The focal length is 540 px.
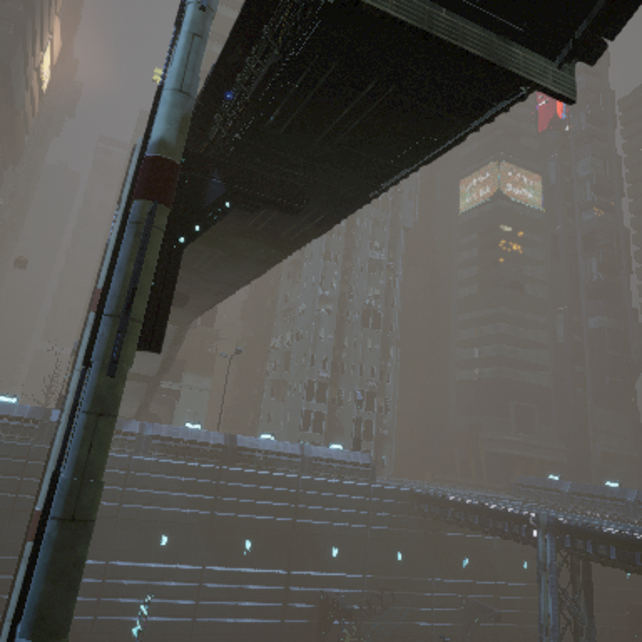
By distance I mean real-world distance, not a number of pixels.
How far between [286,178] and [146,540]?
29978 mm

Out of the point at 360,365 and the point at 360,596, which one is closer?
the point at 360,596

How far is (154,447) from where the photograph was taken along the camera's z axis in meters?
37.0

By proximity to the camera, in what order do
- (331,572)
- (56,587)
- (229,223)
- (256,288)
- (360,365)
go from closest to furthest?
(56,587), (229,223), (331,572), (360,365), (256,288)

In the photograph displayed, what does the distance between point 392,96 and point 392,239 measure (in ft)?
191

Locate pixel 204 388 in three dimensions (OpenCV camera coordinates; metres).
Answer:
(-12.44, 6.79, 58.04)

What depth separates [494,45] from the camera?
827 centimetres

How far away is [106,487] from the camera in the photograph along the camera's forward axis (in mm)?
34989

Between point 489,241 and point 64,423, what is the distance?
66.4m

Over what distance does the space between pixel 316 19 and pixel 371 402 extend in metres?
54.6

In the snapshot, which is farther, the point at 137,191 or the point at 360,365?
the point at 360,365

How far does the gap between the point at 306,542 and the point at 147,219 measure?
34.6 metres

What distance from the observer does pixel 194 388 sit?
57575 mm

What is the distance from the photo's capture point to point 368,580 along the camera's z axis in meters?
42.0

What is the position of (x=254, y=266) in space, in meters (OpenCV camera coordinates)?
(-2.67, -2.26, 21.16)

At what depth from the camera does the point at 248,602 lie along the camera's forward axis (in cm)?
3806

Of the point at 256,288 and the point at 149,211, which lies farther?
the point at 256,288

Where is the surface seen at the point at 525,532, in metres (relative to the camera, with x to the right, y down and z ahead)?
(11.95, 12.07, 34.37)

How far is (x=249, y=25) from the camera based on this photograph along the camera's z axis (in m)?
9.36

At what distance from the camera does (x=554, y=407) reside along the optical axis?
73594 millimetres

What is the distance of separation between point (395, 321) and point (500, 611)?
31124 mm

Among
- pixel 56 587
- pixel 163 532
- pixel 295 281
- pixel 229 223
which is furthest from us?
pixel 295 281

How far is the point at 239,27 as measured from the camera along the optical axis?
372 inches
